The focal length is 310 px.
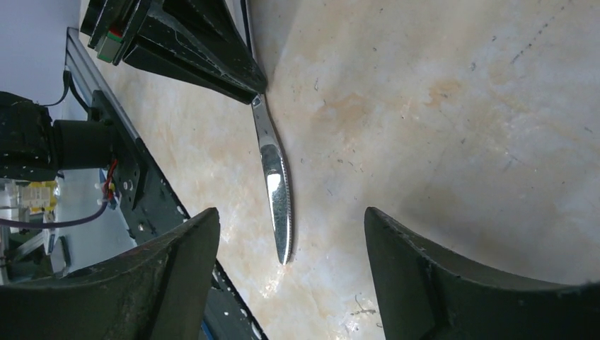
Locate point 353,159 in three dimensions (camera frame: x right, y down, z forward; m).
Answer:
(0.029, -0.007, 0.168)

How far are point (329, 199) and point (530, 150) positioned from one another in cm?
10.0

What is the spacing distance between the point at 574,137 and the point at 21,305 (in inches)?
6.03

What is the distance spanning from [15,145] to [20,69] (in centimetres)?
36.3

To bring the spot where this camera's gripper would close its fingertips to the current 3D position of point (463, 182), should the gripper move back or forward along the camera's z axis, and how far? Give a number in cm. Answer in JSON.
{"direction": "back", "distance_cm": 1.8}

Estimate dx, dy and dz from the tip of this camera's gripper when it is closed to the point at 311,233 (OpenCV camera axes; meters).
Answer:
(0.011, 0.018, 0.044)

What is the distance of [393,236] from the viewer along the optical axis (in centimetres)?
10.8

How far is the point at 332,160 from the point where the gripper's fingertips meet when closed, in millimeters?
45

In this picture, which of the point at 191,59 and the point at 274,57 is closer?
the point at 191,59

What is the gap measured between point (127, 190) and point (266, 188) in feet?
0.824

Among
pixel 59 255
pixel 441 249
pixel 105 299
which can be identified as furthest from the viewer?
pixel 59 255

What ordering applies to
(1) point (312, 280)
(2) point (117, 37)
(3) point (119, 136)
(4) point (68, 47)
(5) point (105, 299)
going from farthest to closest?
(4) point (68, 47)
(3) point (119, 136)
(1) point (312, 280)
(2) point (117, 37)
(5) point (105, 299)

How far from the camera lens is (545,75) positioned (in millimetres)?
110

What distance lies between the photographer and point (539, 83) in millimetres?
111

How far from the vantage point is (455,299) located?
0.216 feet

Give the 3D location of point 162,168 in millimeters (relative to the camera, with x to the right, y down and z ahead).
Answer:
(-151, -3, 334)

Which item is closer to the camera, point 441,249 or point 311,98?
point 441,249

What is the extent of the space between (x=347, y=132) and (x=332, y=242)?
0.214ft

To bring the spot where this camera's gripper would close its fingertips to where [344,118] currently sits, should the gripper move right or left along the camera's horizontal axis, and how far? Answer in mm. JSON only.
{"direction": "right", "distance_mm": 28}

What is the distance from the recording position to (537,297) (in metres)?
0.044

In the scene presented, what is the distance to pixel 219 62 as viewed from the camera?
18.0 centimetres

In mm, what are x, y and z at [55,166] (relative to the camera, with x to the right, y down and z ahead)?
(-282, -6, 349)

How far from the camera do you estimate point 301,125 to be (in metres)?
0.192

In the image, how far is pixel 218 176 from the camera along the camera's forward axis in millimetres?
260

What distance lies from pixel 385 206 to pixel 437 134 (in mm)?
44

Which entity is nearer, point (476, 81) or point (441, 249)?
point (441, 249)

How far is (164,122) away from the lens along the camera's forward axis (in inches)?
12.65
